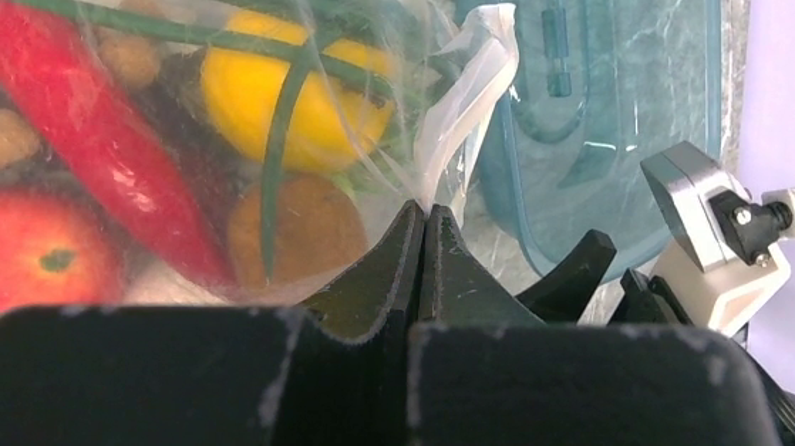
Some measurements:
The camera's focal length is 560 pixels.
**If someone said the camera shows the red apple on the gripper's left, would you disagree or agree?**
agree

**If the picture loses rows of pixels from its top, does the red chili @ (54,80) outlast the red apple?**
no

